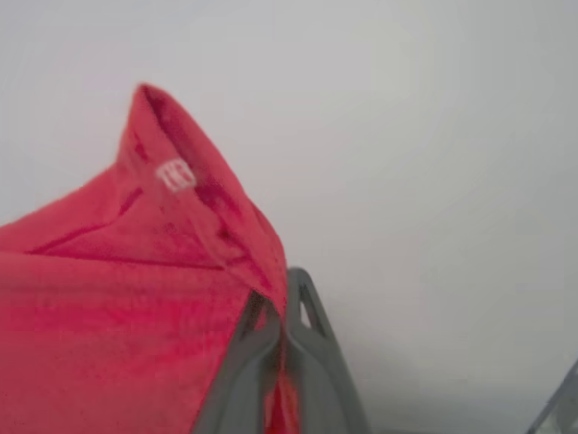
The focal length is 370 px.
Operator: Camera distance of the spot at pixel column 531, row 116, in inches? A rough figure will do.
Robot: 10 inches
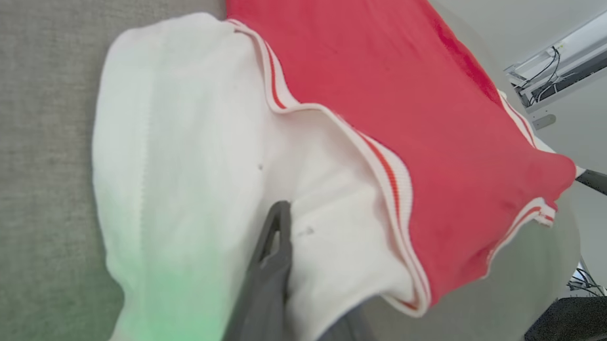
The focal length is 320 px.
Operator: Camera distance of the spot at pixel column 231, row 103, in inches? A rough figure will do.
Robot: 5 inches
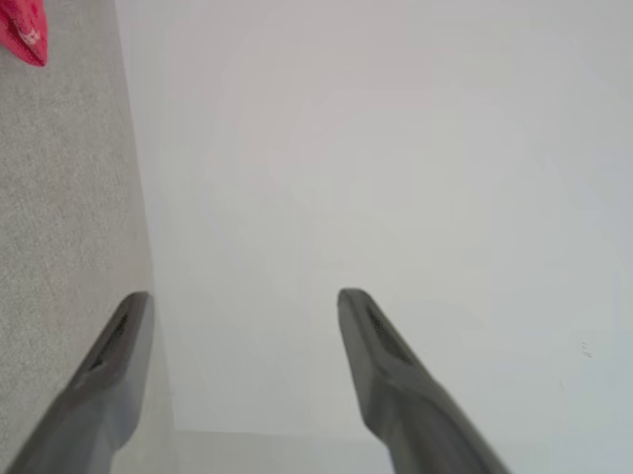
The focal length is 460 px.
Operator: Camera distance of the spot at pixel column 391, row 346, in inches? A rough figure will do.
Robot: 3 inches
